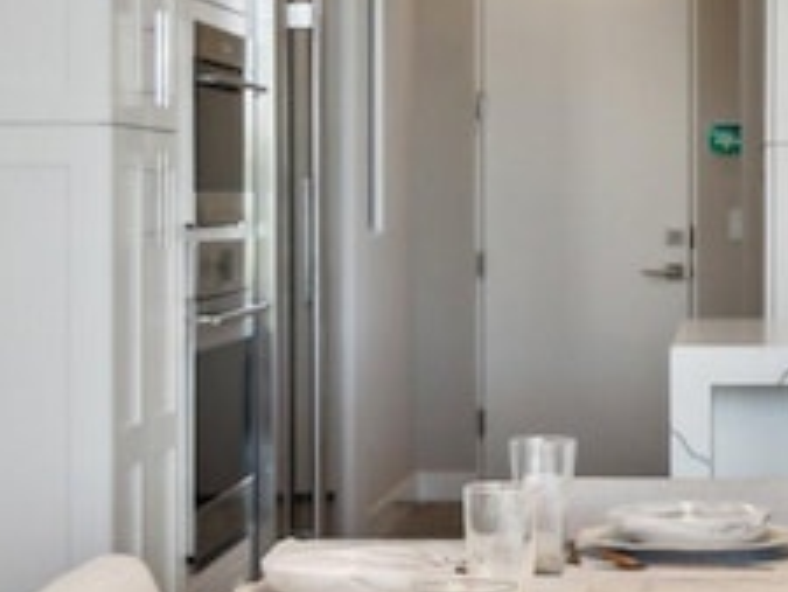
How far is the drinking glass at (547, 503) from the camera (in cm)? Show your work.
Opposite edges: (542, 434), (542, 574)
Physical size ≈ 13.7 cm
Size in pixels = 574 - 434 = 140 px
Focal length ≈ 2730 px
Depth = focal length * physical size / size in pixels = 2730 * 13.7 / 140 = 267.1 cm
